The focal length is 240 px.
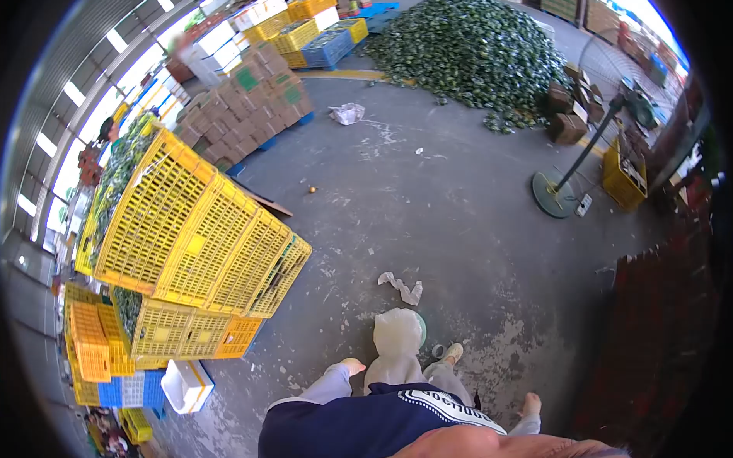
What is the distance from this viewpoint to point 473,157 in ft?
5.445

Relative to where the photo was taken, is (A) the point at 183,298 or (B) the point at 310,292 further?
(B) the point at 310,292

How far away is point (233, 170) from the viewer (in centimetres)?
218.7

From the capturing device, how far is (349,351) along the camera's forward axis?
1.364 meters

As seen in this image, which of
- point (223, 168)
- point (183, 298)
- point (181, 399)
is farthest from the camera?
point (223, 168)

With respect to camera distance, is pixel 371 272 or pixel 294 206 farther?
pixel 294 206

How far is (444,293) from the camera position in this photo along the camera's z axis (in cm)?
138.4

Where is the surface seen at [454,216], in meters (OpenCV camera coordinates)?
(0.592, -0.085, 1.521)

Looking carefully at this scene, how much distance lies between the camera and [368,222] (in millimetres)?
1661

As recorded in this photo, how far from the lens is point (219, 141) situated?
70.91 inches

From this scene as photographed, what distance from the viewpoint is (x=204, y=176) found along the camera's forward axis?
0.717 metres

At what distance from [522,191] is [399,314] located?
1262 millimetres

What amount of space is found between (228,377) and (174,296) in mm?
1232

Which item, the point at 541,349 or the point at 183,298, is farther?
the point at 541,349

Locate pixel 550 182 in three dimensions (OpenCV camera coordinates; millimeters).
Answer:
(1425, -368, 1410)

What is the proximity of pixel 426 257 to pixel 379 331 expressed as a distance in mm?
596

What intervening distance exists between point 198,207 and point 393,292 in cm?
117.5

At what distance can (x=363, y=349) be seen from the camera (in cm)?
136.5

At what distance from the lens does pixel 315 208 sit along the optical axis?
1.826 meters

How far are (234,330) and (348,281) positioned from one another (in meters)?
0.822

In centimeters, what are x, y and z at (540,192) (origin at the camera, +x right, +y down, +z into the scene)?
(130.5, -28.0, 142.2)

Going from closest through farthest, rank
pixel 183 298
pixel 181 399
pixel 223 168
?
pixel 183 298
pixel 181 399
pixel 223 168

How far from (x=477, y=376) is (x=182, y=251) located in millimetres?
1679
